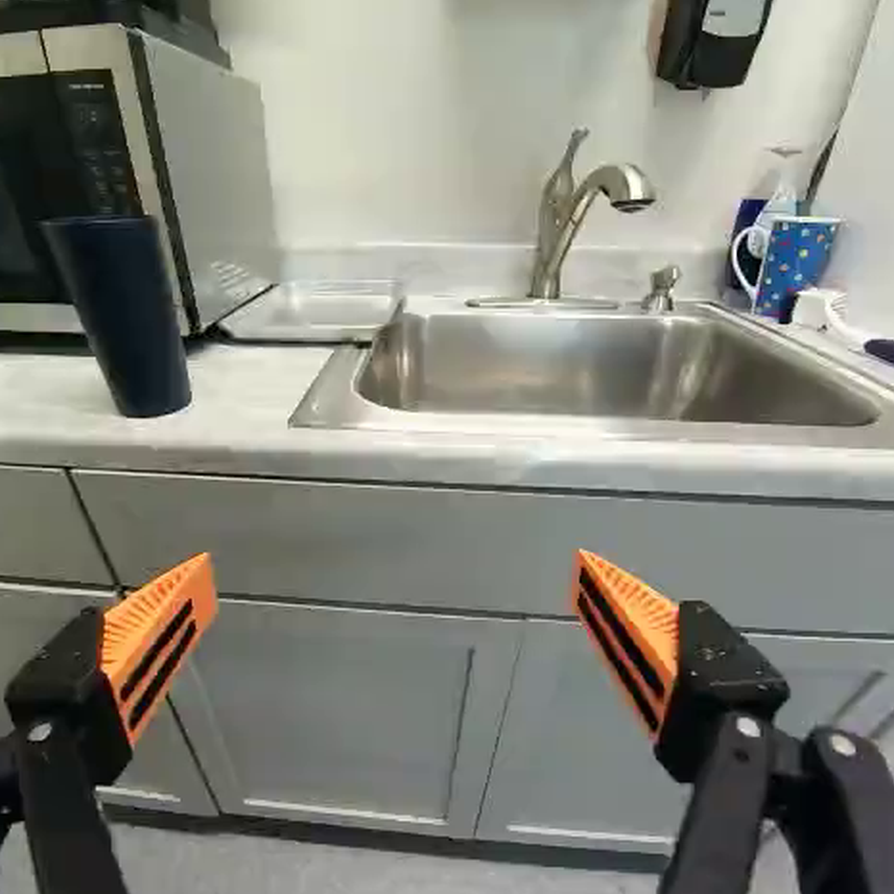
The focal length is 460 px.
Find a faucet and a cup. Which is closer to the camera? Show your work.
Faucet: pixel (626, 187), depth: about 54.5 cm
Cup: pixel (800, 242), depth: about 66.7 cm
Compare the depths: 54.5 < 66.7
Answer: faucet
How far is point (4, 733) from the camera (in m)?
0.700
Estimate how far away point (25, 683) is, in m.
0.106
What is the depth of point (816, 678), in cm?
50.1
